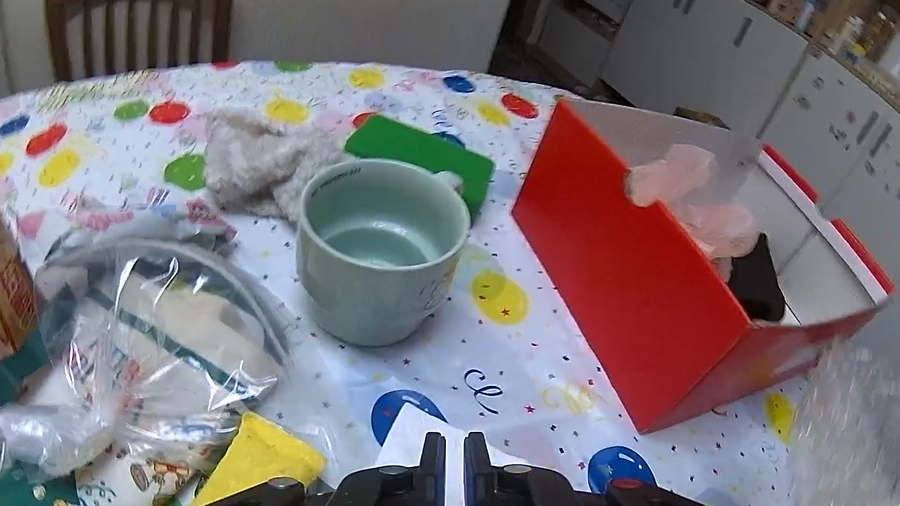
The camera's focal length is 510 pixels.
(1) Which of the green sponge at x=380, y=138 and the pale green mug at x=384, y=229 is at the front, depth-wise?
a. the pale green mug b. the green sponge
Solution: a. the pale green mug
